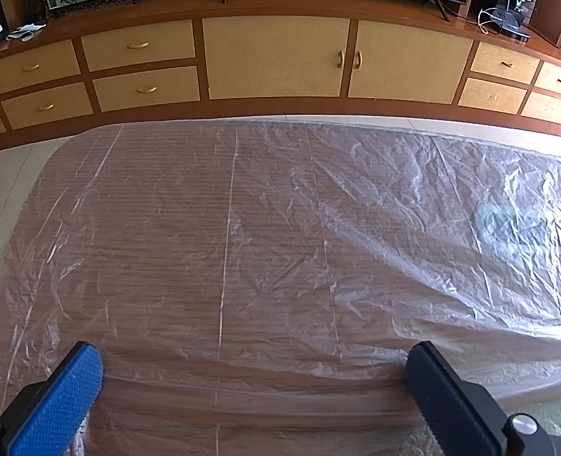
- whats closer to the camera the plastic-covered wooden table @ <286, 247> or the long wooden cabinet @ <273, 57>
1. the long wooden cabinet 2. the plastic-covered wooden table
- 2
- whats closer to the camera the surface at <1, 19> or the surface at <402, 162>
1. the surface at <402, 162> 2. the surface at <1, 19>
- 1
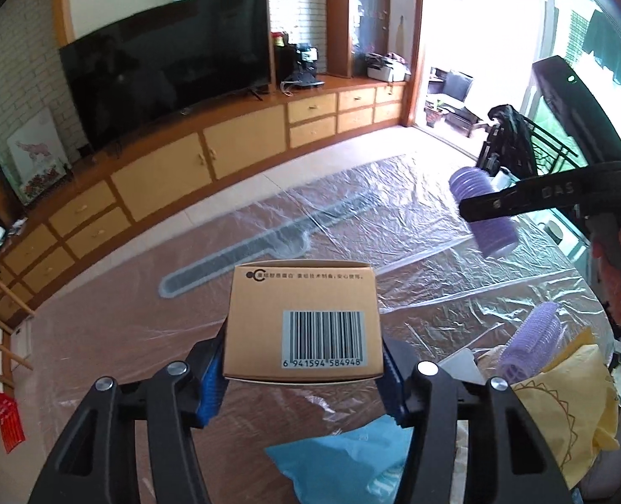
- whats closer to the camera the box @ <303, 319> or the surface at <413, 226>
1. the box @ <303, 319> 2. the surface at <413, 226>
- 1
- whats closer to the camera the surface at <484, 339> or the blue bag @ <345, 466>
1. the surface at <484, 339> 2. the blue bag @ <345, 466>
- 2
